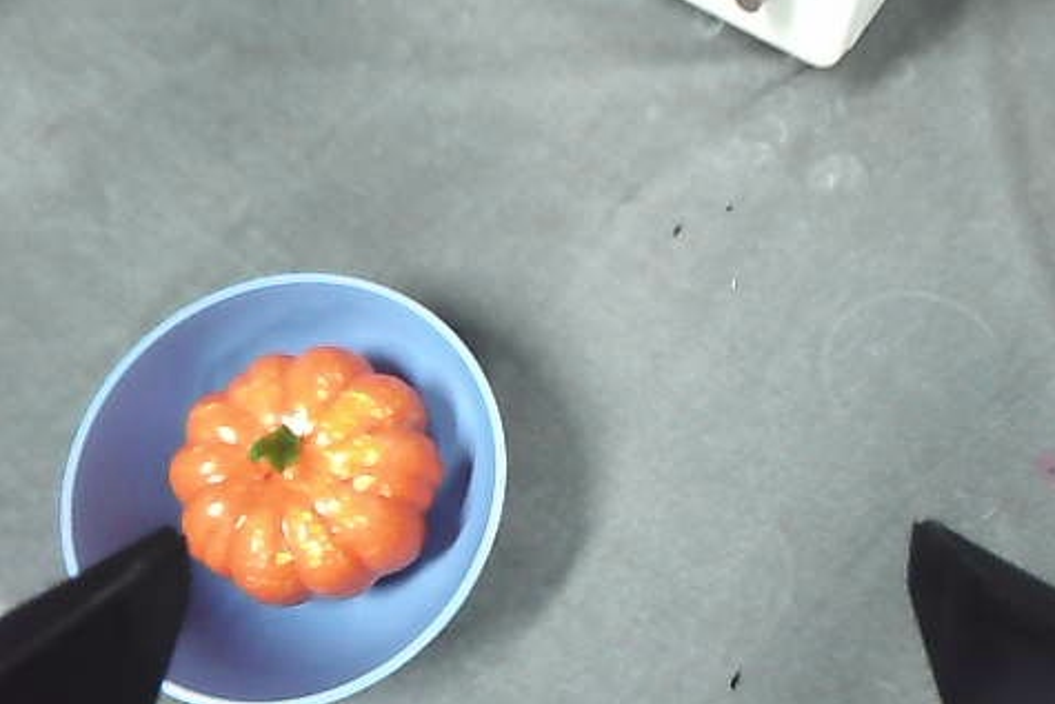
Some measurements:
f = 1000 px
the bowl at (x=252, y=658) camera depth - 30.7 cm.
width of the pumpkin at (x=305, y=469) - 7.7 cm.
